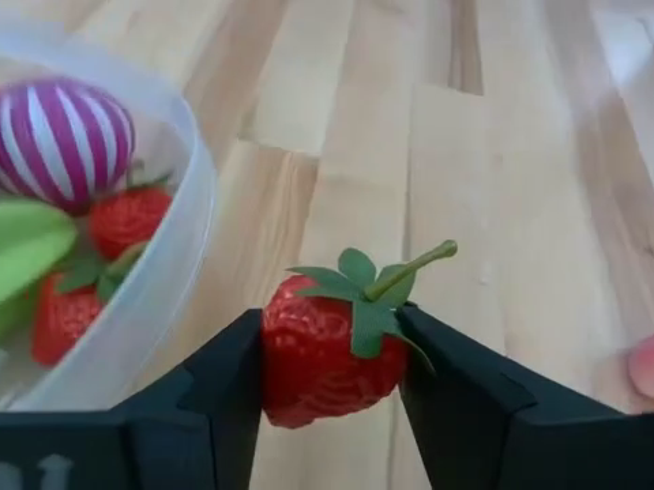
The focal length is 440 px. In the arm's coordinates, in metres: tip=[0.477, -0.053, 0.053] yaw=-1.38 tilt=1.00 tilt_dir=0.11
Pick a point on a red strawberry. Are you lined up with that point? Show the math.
Red strawberry: at (333, 357)
Going straight down, the gripper lands at: (327, 326)
Gap right in the image ≈ -0.003 m
Gap up in the image ≈ -0.016 m
Image right, in the arm's axes = (cos(yaw), sin(yaw)) = (cos(-1.38), sin(-1.38)) = (0.190, -0.982)
Image up, in the arm's axes = (-sin(yaw), cos(yaw)) = (0.982, 0.190)
Move = gap right · image right + gap up · image up = -0.003 · (0.190, -0.982) + (-0.016) · (0.982, 0.190) = (-0.016, 0.000) m
Target = tip + move = (0.477, -0.053) + (-0.016, 0.000) = (0.461, -0.053) m
Length of the move = √((-0.016)² + 0.000²) = 0.016 m
Lined up (within 0.02 m)? 0.016 < 0.02, so yes
